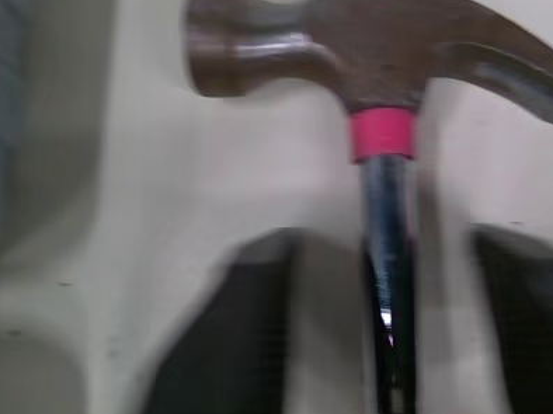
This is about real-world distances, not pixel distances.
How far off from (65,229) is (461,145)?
0.077 m

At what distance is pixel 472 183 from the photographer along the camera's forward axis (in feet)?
0.343

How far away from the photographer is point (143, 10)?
0.114 metres

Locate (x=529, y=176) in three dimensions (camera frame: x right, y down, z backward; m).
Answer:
(0.050, -0.006, -0.103)

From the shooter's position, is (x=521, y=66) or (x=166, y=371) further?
(x=521, y=66)

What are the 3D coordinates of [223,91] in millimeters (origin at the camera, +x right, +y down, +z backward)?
(-9, -21, -102)

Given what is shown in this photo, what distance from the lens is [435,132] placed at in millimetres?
107

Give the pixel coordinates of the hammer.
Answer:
(385, 58)

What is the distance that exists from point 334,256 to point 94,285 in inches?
1.76

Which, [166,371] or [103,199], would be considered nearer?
[166,371]

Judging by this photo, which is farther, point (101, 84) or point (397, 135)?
point (101, 84)

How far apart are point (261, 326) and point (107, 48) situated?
0.230 ft

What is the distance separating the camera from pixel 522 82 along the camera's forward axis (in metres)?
0.094

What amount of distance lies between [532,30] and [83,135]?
92mm

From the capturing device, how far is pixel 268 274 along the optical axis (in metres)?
0.079

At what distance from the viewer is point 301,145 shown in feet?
0.355

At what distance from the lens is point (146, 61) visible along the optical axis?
0.367ft

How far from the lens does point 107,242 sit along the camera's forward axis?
0.107 metres
